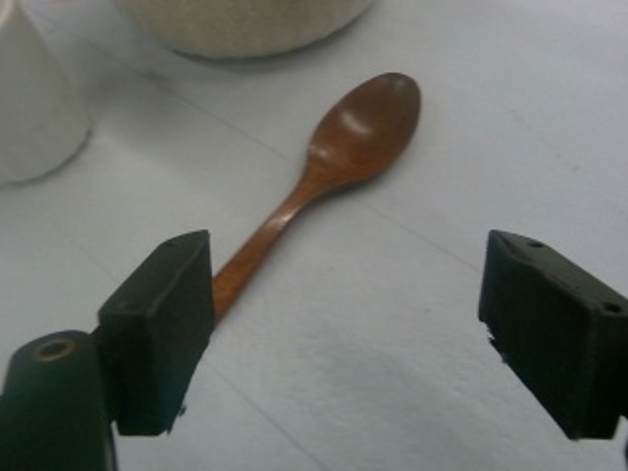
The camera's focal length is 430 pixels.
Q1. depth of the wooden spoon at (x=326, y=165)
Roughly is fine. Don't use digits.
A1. one hundred eighty-eight millimetres

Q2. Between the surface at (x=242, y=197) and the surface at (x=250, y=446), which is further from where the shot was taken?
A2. the surface at (x=242, y=197)

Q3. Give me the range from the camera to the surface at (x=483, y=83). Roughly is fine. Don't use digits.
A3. two hundred nineteen millimetres

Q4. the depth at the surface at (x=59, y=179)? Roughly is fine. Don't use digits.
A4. two hundred seven millimetres

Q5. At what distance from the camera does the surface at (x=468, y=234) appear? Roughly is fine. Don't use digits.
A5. one hundred seventy-seven millimetres

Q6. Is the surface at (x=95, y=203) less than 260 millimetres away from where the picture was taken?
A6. yes

